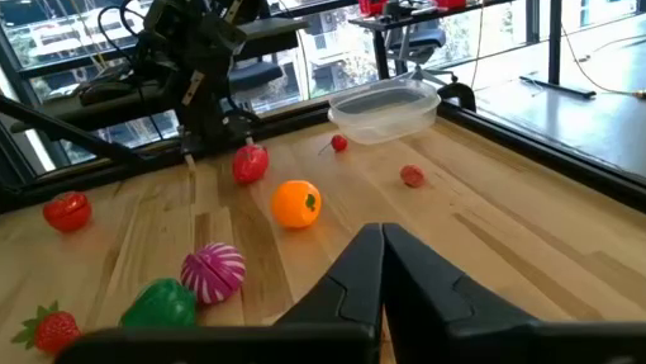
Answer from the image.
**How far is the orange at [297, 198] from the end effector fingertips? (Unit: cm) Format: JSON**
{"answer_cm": 33.9}

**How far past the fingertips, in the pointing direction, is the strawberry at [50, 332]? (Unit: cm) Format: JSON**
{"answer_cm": 17.5}

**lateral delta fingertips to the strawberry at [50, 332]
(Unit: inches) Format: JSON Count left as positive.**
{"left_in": 10.2}

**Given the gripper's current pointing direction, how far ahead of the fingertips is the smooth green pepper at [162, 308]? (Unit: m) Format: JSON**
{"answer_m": 0.168}

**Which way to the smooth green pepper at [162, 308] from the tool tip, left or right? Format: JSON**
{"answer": "left"}

